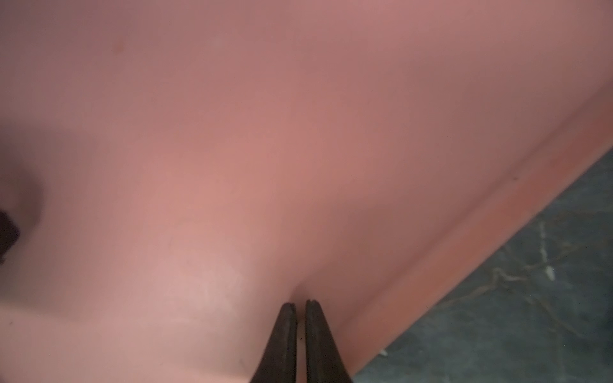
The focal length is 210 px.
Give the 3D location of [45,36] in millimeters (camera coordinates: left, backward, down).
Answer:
(111, -94, -63)

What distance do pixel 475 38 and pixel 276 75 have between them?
0.086m

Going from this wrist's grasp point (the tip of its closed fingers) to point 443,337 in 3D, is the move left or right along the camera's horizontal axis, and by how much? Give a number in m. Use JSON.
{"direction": "right", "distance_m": 0.068}

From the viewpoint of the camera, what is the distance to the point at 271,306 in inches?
3.91

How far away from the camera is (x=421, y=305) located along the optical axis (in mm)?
97

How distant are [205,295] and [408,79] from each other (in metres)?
0.128

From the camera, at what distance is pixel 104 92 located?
0.094m

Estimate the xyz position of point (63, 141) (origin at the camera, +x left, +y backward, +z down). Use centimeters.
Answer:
(10.4, -9.5, -2.0)

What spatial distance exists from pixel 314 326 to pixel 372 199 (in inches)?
2.08

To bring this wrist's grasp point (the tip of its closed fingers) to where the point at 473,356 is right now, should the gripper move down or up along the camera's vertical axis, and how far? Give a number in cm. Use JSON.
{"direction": "down", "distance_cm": 2.1}

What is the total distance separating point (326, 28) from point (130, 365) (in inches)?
6.59

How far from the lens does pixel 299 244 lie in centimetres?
9.7

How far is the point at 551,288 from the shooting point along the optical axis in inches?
3.77

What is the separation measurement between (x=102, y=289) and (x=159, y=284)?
0.085 feet

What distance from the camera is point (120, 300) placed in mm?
98

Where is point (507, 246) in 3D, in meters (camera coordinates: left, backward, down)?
(-0.093, -0.096, 0.024)

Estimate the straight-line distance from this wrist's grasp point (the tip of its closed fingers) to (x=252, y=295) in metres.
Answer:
0.022

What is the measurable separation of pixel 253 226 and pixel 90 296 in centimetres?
8.1

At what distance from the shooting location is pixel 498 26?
91 millimetres

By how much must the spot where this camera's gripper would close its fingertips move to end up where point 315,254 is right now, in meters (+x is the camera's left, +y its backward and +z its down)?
(-0.008, -0.003, -0.023)

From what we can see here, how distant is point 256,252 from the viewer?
98 mm

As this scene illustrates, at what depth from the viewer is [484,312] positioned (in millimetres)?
98
